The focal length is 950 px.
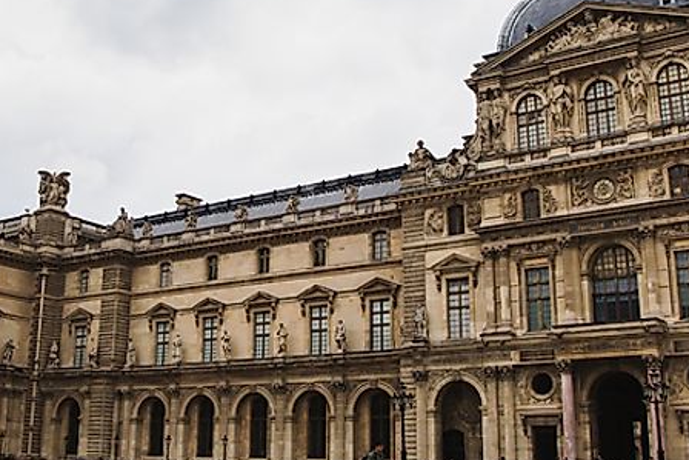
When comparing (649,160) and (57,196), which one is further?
(57,196)

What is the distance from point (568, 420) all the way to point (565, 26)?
19.9 metres

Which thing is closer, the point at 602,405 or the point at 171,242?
the point at 602,405

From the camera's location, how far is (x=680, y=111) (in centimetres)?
4610

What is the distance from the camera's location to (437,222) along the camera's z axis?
50934 millimetres

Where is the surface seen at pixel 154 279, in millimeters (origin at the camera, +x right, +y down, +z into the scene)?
(-12902, 3318, 63308)

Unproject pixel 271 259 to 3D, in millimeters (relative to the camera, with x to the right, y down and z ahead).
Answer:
(-4644, 1808, 59075)

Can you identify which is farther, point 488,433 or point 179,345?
point 179,345

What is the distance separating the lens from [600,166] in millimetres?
46522

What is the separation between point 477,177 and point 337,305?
11939 millimetres

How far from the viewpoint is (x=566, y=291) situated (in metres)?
46.1

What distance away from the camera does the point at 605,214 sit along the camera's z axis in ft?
150

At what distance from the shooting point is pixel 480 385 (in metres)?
47.3

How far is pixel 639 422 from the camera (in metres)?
44.8

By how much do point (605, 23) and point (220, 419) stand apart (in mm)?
31320

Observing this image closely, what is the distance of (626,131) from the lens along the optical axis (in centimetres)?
4647

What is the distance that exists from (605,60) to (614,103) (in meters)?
2.18

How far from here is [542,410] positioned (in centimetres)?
4519

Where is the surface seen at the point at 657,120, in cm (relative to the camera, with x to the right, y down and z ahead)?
(1485, -526, 4648)

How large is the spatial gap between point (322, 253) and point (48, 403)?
2235 cm

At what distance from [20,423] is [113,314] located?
370 inches
